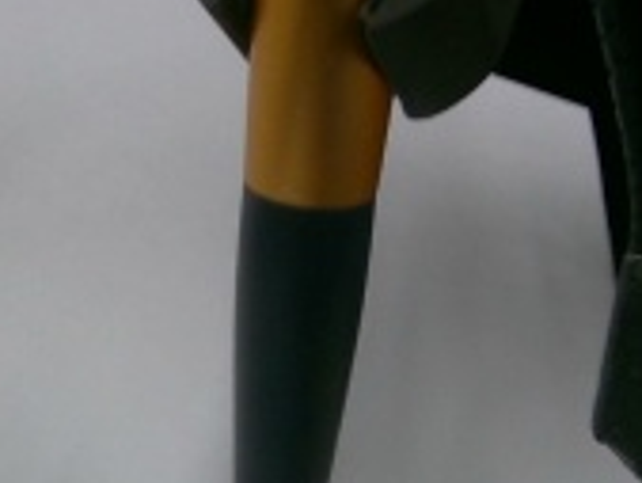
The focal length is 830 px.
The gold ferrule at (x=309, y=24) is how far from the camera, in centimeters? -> 9 cm, roughly.
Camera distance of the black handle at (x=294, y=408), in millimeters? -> 109 mm, roughly.
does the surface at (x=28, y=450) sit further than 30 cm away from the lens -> no
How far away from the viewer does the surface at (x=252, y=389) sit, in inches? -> About 4 in from the camera.
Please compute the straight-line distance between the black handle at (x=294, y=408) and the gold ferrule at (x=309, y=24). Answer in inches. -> About 2 in.
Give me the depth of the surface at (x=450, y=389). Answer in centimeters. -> The surface at (x=450, y=389) sits about 28 cm away.
